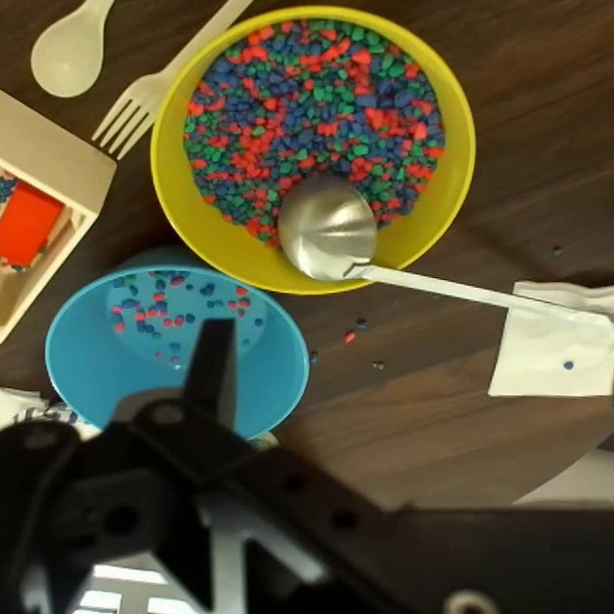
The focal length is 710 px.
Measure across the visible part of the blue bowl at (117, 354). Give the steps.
Real size: about 16.5 cm
Edge pixels: (48, 330), (306, 349)
Size in pixels = sqrt((306 - 48)^2 + (349 - 330)^2) = 259 px
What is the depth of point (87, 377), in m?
0.494
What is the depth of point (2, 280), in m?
0.468
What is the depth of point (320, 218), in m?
0.402
